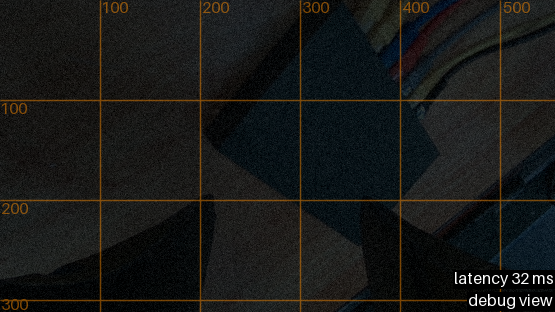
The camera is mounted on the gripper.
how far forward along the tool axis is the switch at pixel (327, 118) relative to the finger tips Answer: about 6.9 centimeters
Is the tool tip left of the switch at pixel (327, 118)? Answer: yes
